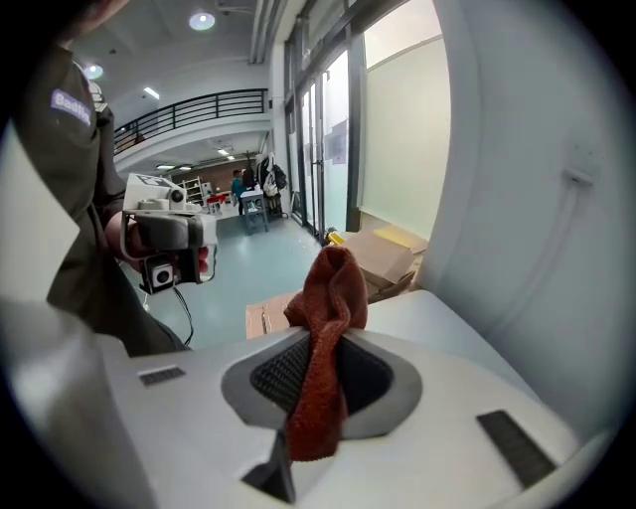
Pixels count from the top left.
What's the z-distance of point (260,194) from the camera (m)? Leave out the unit. -> 2.46
Range to point (436,260) (m)? Leave out the unit. -> 0.44
What's the camera depth reading for point (314,152) (m)? Leave out the unit. -> 1.74
Find which of point (344,210) and point (246,170) lies farther from the camera. -> point (246,170)
Range to point (267,159) (m)? Leave out the unit. -> 2.87
How far into the scene is point (397,308), counting from the camera (m)? Leave out the unit. -> 0.39
